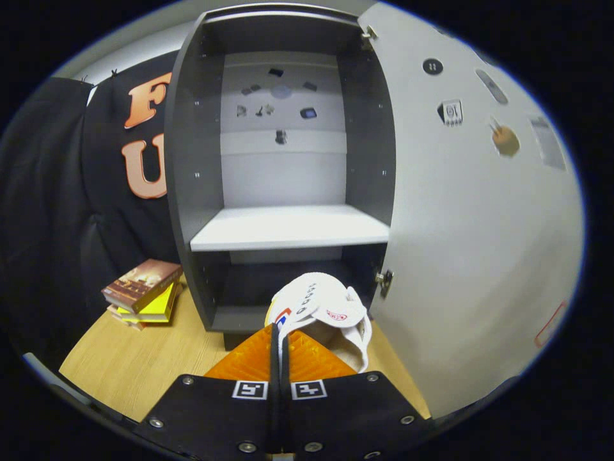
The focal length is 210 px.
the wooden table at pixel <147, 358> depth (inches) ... 11.5
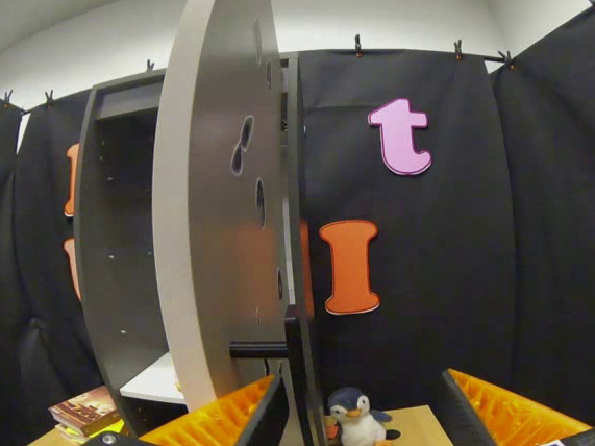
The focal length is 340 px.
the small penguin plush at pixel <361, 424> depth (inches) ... 25.9
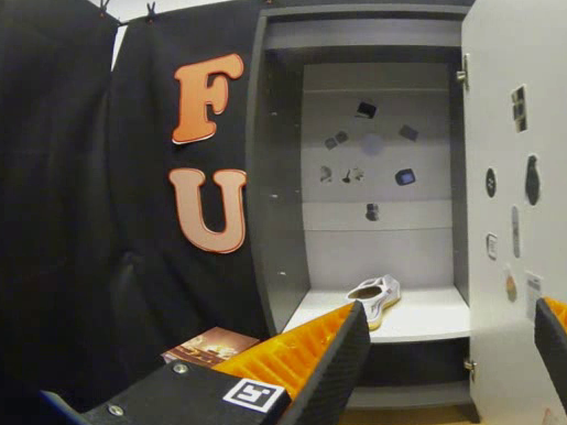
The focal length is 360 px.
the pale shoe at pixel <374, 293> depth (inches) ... 26.2
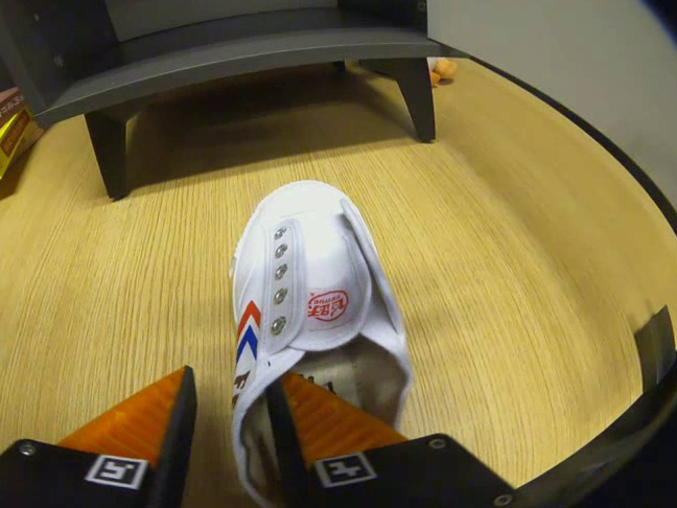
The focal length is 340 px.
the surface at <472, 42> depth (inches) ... 8.0
